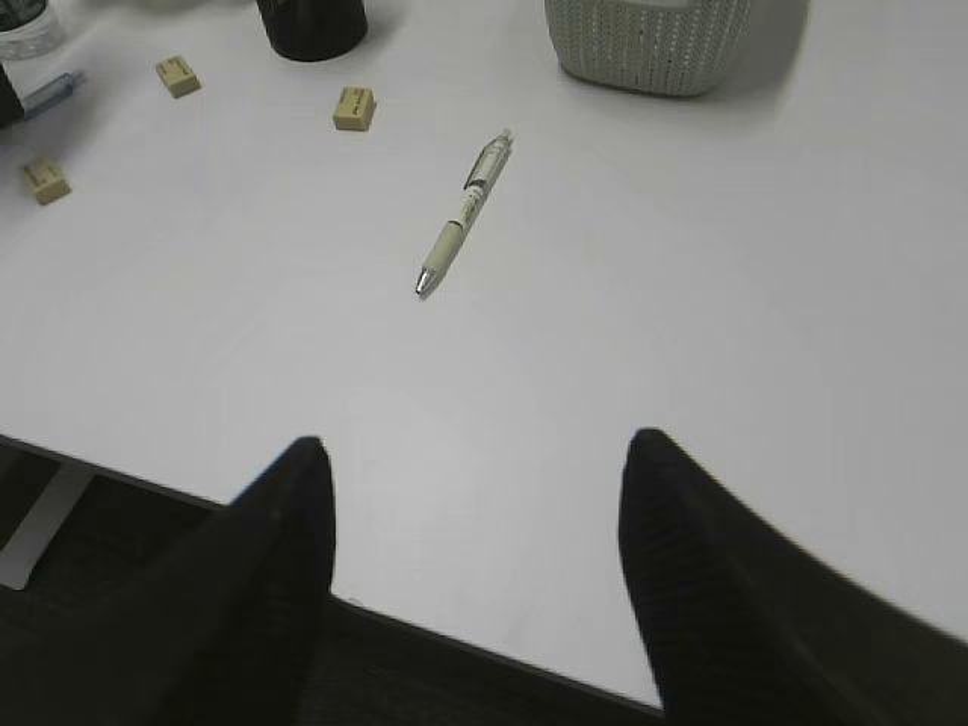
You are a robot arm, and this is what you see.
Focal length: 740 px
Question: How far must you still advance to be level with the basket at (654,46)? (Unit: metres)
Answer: 0.399 metres

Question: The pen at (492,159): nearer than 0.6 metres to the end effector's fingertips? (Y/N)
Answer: Y

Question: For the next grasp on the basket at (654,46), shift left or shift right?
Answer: right

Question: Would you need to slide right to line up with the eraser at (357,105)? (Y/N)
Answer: N

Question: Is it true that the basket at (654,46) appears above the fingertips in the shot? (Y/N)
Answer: Y

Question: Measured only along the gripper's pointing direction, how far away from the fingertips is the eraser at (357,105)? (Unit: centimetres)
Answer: 42.8 centimetres

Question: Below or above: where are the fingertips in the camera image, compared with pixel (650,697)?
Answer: above

